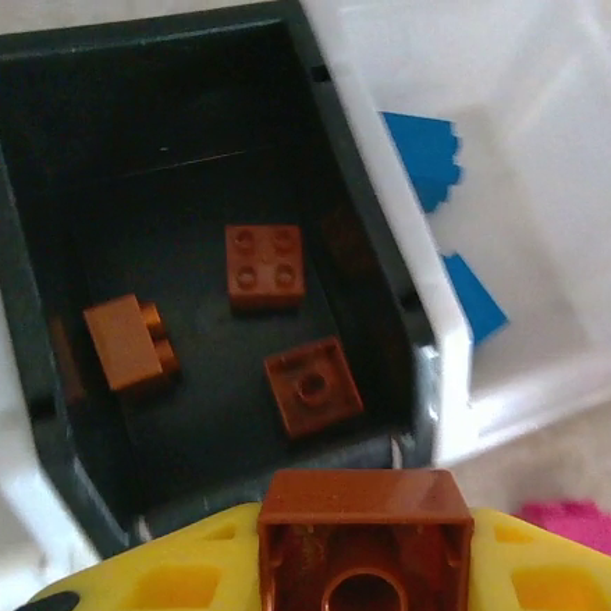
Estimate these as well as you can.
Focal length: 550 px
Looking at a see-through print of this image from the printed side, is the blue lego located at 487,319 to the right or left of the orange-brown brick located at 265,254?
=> right
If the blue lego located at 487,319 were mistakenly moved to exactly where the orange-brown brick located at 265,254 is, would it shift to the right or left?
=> left
